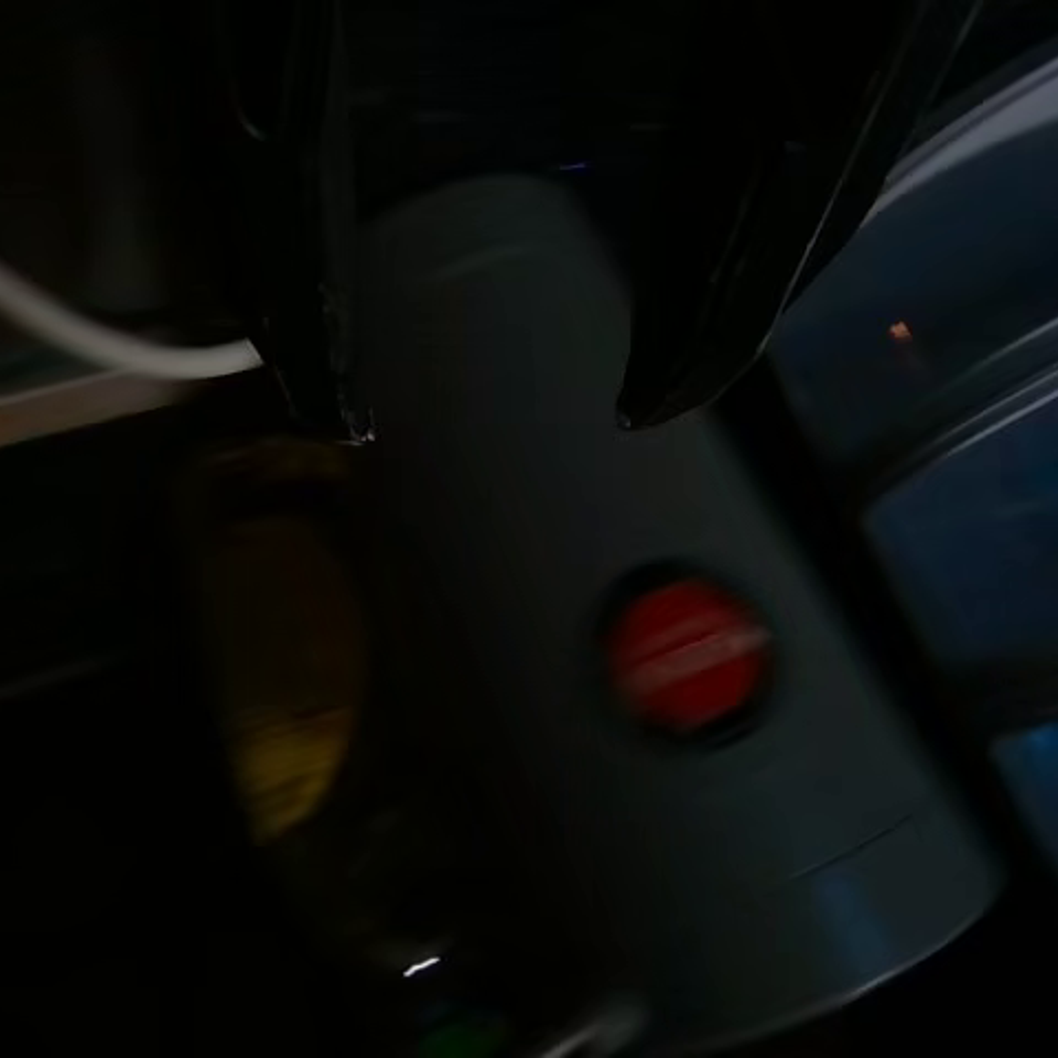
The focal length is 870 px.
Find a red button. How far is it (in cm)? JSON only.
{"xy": [684, 655], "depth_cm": 21.2}
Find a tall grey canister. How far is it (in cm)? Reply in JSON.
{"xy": [594, 664], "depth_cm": 21.5}
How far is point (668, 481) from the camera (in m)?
0.234
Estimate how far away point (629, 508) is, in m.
0.229
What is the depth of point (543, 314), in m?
0.252
